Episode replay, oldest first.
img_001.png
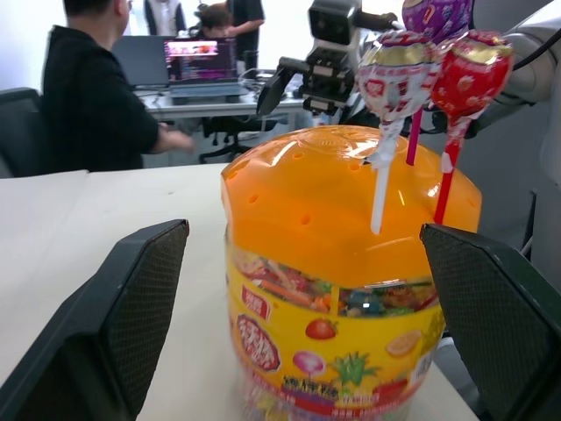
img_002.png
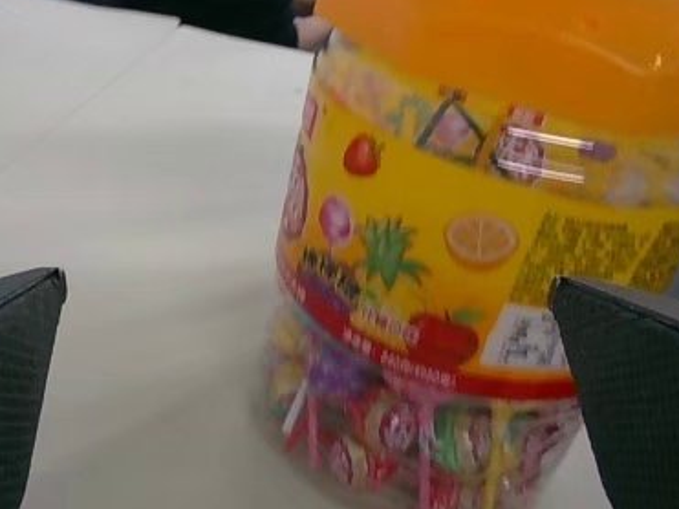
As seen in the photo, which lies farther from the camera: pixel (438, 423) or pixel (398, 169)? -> Pixel (438, 423).
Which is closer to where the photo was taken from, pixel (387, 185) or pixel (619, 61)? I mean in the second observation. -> Pixel (619, 61).
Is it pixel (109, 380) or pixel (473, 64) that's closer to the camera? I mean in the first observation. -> Pixel (109, 380).
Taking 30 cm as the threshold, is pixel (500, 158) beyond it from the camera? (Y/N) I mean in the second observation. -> N.
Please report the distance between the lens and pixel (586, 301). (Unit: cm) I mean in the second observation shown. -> 9.9 cm.
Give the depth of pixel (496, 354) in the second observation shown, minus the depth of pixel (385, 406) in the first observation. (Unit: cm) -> 3.1 cm.
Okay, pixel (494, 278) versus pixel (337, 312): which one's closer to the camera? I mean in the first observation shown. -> Pixel (494, 278).
